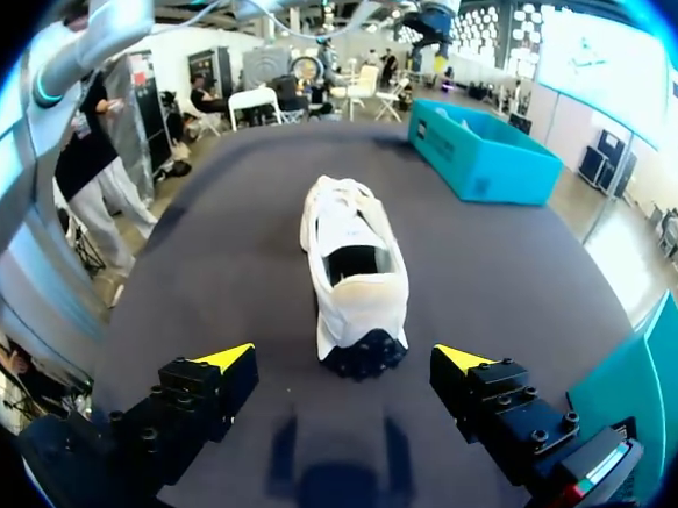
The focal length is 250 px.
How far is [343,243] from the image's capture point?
0.228m

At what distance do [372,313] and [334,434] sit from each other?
0.130 m

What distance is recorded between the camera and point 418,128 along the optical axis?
23.93 inches

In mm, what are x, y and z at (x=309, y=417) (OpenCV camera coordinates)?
(-29, 157, 196)

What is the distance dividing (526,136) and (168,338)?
2.979 feet

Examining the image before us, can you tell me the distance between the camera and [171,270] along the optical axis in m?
0.325

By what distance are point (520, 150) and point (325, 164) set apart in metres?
0.445

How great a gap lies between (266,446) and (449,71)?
719.6 cm

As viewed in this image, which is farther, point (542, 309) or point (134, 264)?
point (134, 264)

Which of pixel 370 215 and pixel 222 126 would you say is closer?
pixel 370 215

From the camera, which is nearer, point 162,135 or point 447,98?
point 162,135

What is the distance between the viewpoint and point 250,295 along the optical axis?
11.70 inches

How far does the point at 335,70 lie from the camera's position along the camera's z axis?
2742 mm

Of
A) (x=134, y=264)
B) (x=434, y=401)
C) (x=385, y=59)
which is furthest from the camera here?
(x=385, y=59)

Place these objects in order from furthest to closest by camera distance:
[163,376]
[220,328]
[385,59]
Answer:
1. [385,59]
2. [220,328]
3. [163,376]

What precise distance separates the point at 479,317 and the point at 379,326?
180 millimetres

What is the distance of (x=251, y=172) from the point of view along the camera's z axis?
0.540 m

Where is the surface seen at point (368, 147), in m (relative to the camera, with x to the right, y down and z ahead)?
(0.080, -0.302, 0.642)

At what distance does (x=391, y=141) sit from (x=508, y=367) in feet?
2.439

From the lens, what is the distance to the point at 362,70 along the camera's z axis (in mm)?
2377

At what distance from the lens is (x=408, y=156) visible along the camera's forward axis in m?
0.607

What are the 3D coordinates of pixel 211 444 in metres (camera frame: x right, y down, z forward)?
(-0.130, 0.189, 0.164)

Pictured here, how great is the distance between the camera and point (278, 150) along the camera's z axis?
0.632m
